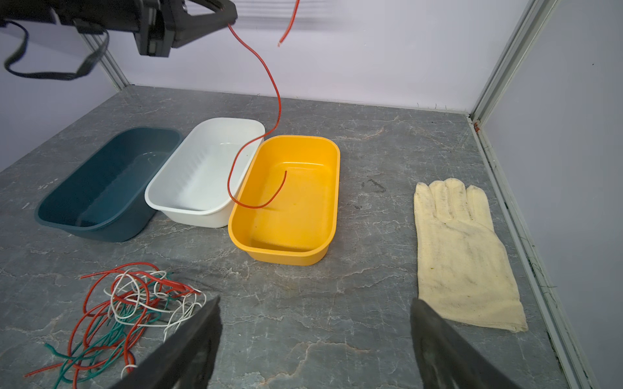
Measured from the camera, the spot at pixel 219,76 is 715 mm away.
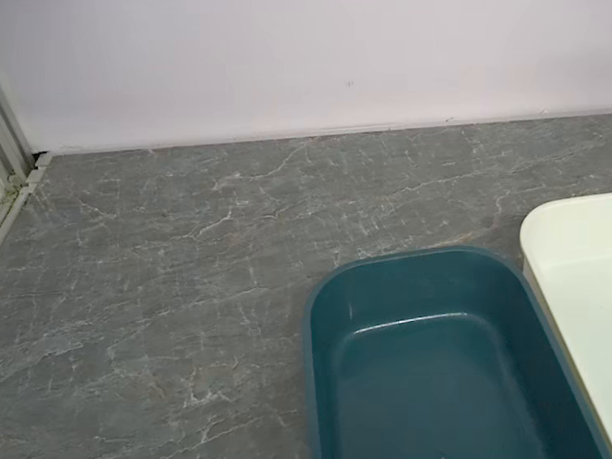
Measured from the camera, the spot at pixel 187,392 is 436 mm away.
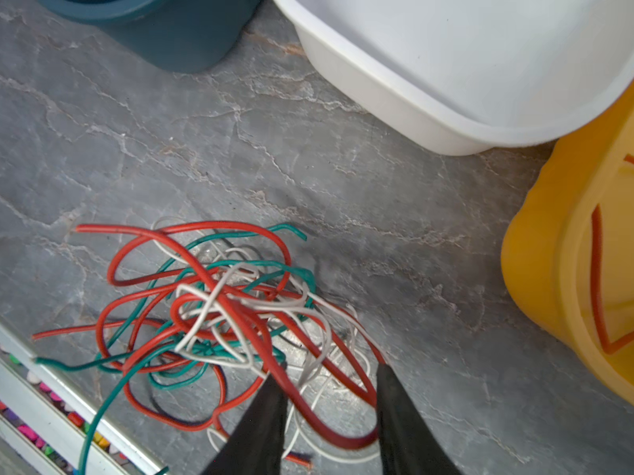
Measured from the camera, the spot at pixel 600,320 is 143 mm away.
